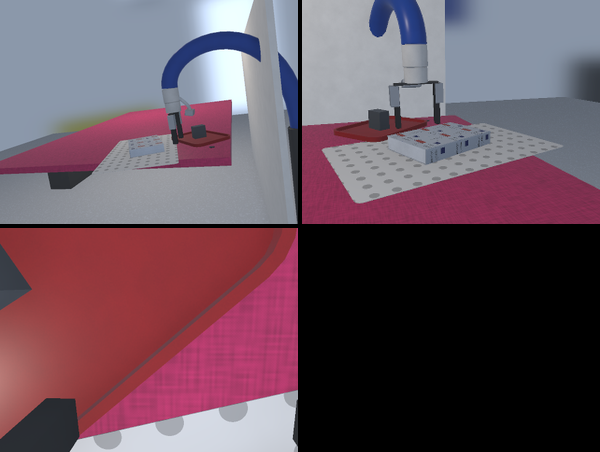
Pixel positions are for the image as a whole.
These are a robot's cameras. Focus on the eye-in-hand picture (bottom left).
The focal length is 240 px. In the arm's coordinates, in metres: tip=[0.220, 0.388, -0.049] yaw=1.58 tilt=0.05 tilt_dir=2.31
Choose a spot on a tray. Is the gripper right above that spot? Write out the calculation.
Tray: pixel (103, 278)
Going straight down, the gripper lands at: (182, 397)
Gap right in the image ≈ -0.039 m
Gap up in the image ≈ 0.065 m
Image right, in the arm's axes = (cos(yaw), sin(yaw)) = (cos(1.58), sin(1.58)) = (-0.009, 1.000)
Image up, in the arm's axes = (-sin(yaw), cos(yaw)) = (-1.000, -0.009)
Move = gap right × image right + gap up × image up = -0.039 × (-0.009, 1.000) + 0.065 × (-1.000, -0.009) = (-0.065, -0.040) m
New position = tip + move = (0.220, 0.388) + (-0.065, -0.040) = (0.155, 0.348) m
Length of the move = √((-0.065)² + (-0.040)²) = 0.076 m
Lined up (within 0.02 m)? 0.076 ≥ 0.02, so no
